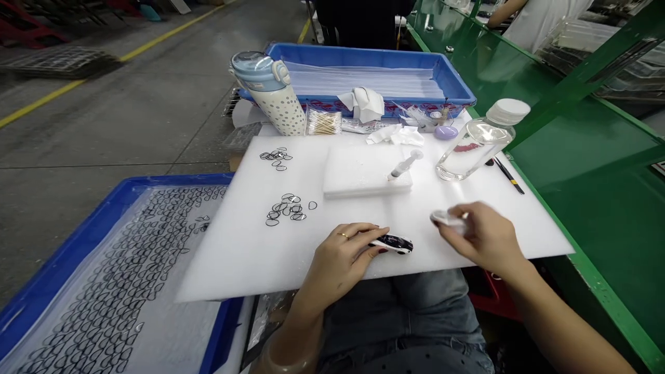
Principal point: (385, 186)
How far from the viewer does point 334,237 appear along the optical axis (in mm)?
220

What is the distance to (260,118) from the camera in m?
0.431

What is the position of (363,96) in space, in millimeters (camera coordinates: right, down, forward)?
(-49, -261, 361)

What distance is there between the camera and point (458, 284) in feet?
1.176

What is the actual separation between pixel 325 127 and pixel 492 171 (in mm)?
403

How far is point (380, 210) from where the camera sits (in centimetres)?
29.1

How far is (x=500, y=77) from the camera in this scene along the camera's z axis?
1.442m

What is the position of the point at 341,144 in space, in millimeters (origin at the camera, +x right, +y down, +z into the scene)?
(-102, -127, 370)

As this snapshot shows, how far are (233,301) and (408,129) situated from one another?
1.996 feet

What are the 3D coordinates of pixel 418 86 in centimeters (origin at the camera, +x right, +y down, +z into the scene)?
(10.8, -45.3, 55.9)

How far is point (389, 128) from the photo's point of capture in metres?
0.380

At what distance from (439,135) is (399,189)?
0.234 meters

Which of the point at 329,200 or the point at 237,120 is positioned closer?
the point at 329,200

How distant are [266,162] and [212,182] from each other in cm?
37.6

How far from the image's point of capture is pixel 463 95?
452 millimetres

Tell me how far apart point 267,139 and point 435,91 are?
53.5 cm

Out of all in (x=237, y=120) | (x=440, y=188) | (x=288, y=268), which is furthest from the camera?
(x=237, y=120)

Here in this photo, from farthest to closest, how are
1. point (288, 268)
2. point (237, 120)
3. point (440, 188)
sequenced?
point (237, 120) → point (440, 188) → point (288, 268)

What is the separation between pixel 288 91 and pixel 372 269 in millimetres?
429

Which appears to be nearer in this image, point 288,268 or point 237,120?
point 288,268

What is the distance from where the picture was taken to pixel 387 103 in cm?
40.5

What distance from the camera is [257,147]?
0.351m

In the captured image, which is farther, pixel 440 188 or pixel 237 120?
pixel 237 120
